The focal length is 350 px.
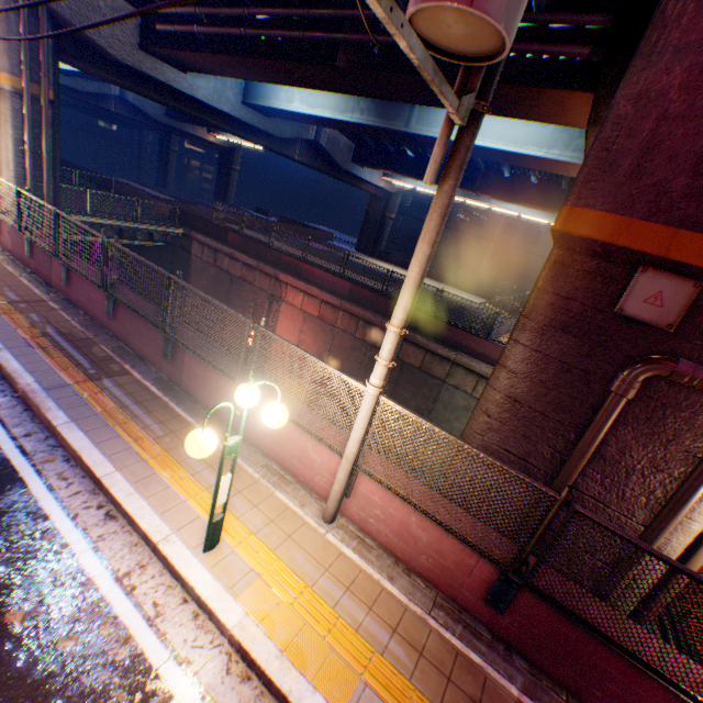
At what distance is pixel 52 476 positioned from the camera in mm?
4871

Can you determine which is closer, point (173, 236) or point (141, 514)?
point (141, 514)

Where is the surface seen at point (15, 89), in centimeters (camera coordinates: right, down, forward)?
(-1226, -957, 1284)

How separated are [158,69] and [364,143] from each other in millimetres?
15913

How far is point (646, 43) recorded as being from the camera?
3939 mm

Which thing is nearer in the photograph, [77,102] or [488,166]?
[488,166]

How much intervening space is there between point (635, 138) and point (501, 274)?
4494 centimetres

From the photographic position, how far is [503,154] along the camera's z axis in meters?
13.5

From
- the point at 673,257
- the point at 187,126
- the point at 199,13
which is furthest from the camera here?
the point at 187,126

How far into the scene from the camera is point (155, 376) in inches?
287

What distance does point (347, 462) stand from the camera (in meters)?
4.81

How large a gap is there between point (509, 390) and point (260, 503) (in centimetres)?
406

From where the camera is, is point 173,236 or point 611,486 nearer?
point 611,486

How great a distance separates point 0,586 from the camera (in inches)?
142

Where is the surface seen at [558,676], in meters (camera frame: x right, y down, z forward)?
(2.38, 3.74, 4.05)

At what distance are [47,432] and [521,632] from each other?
7224 millimetres

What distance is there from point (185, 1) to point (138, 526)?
528 cm

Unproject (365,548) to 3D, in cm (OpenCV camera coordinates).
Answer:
(19, 280, 499)

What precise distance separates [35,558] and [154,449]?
72.2 inches

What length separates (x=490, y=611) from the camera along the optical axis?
437 centimetres

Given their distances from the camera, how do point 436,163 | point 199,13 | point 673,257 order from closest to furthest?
1. point 436,163
2. point 673,257
3. point 199,13

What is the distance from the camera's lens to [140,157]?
70.8 meters

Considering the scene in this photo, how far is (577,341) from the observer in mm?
4691
